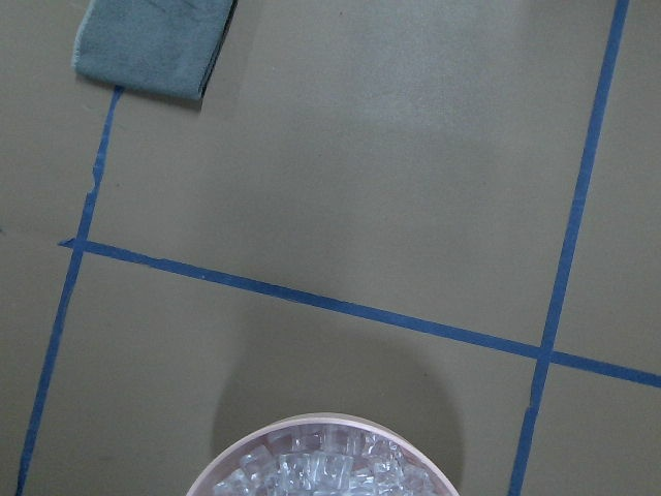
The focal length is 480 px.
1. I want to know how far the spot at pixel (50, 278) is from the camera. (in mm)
I'd estimate 417 mm.
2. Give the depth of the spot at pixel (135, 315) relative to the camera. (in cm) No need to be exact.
Looks like 41 cm.
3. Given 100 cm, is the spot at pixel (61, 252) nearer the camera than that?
yes
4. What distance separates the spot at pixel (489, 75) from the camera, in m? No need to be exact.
The camera is 0.40 m from the spot at pixel (489, 75).
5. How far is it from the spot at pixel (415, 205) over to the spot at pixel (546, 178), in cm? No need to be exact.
11 cm or so.
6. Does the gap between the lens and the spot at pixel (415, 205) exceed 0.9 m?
no
